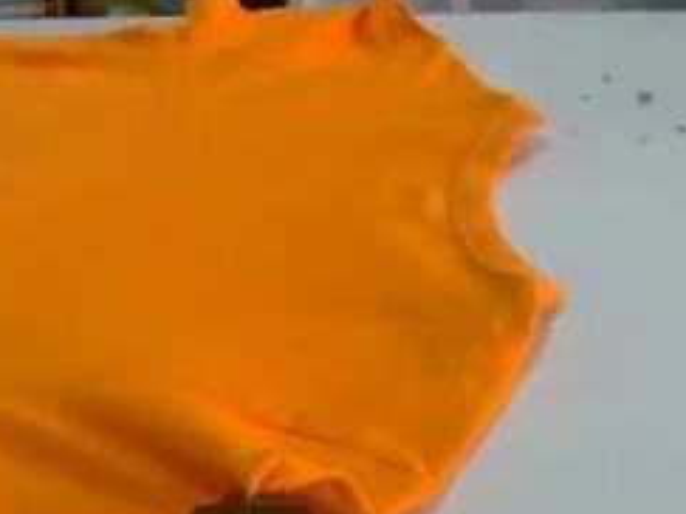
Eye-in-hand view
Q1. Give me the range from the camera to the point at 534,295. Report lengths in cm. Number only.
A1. 33.1

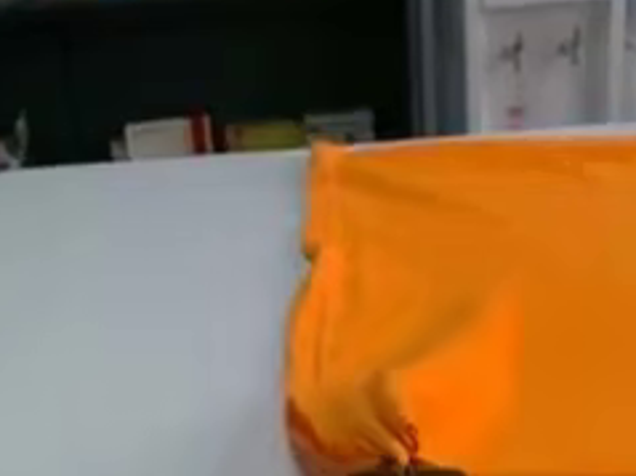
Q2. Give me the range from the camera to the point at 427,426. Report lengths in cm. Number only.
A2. 27.7

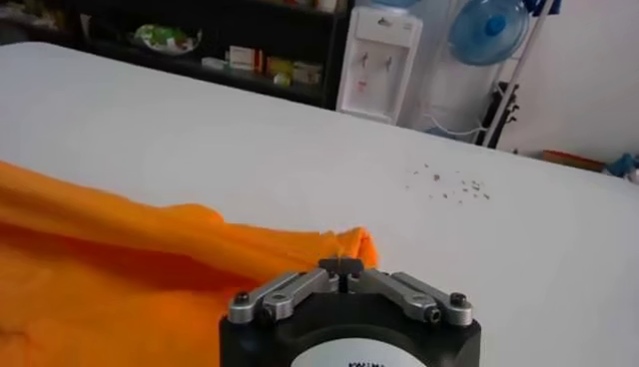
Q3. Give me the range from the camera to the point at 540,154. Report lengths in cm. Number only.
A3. 181.5

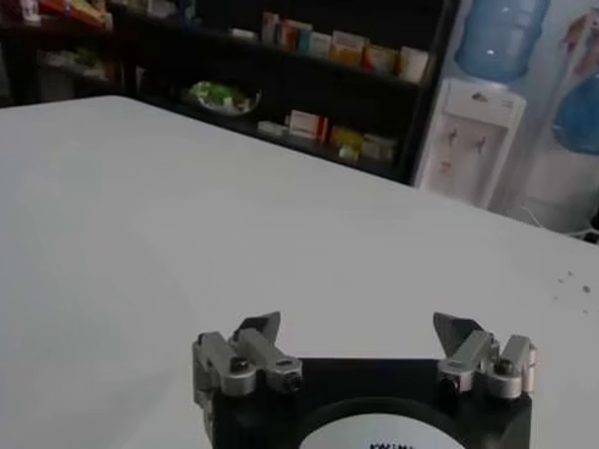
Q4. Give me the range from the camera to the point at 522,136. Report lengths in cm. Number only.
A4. 142.0

